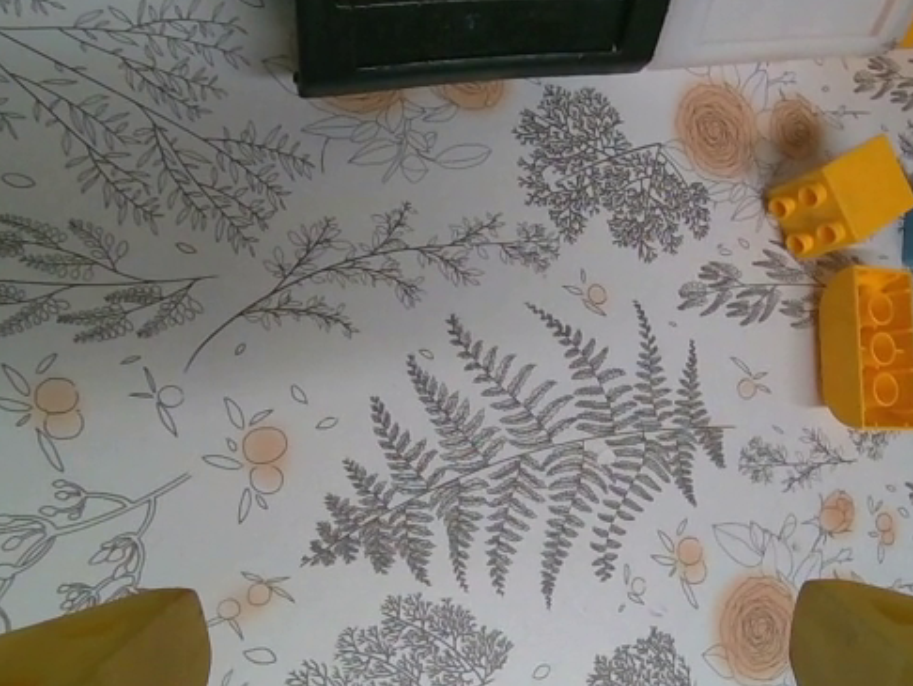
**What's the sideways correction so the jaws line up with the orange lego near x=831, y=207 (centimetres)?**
Approximately 12.8 cm right.

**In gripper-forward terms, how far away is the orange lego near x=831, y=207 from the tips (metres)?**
0.202 m.

